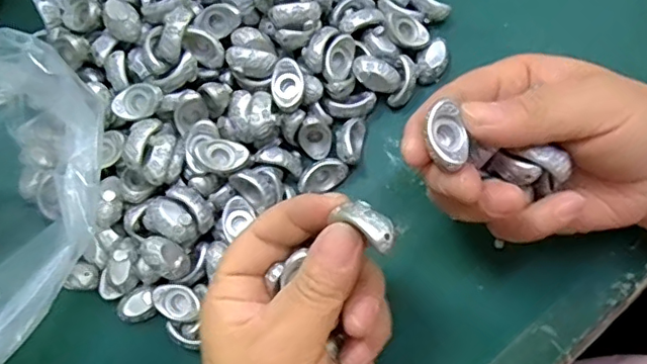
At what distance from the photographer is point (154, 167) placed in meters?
0.279

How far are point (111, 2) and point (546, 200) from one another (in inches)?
8.96

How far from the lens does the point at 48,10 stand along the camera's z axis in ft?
0.984

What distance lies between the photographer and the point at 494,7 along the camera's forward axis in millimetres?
331

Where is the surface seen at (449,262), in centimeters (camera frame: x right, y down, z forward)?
(6.5, 4.2, 29.7)

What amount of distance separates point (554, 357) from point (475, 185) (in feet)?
0.404

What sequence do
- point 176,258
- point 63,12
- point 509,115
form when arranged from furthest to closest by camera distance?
1. point 63,12
2. point 176,258
3. point 509,115

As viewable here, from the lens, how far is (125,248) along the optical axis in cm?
28.1

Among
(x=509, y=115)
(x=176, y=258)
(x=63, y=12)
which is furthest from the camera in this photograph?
(x=63, y=12)

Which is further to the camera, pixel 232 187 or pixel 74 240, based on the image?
pixel 232 187

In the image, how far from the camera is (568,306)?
0.286 metres

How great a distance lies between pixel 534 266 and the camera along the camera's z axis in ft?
0.961

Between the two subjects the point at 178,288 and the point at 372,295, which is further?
the point at 178,288

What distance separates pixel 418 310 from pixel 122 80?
0.622ft

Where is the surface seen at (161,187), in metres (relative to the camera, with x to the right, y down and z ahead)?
(-0.082, 0.003, 0.289)

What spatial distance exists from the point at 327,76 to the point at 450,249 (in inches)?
4.38

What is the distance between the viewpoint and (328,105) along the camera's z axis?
0.304 metres

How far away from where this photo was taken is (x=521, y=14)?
12.98 inches

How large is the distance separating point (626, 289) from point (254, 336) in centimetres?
19.4

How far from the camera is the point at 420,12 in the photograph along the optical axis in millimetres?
319

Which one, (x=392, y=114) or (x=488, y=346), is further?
(x=392, y=114)

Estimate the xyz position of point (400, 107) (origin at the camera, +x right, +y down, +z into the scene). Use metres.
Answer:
(0.042, -0.040, 0.311)

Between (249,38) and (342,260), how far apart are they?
141 mm
